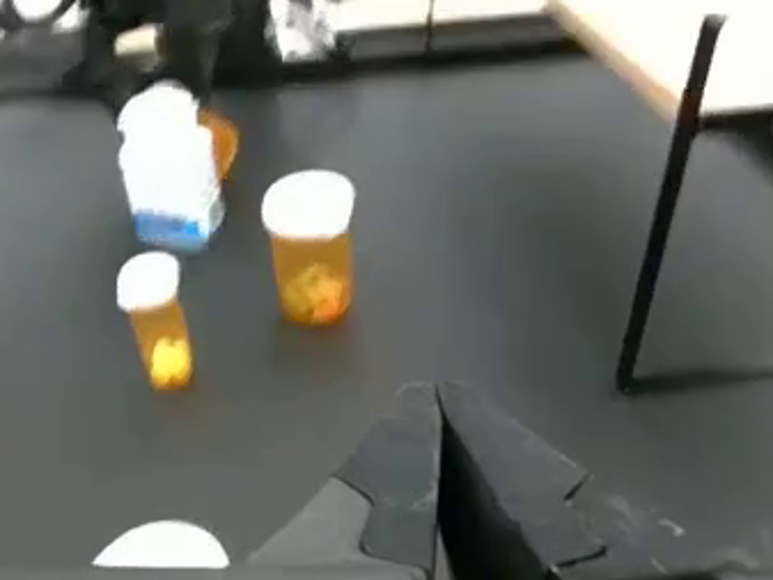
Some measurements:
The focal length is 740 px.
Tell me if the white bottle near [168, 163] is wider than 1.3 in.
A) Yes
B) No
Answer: A)
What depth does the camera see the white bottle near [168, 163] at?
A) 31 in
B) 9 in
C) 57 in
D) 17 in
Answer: D)
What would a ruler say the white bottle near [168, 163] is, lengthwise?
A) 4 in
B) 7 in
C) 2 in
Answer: A)
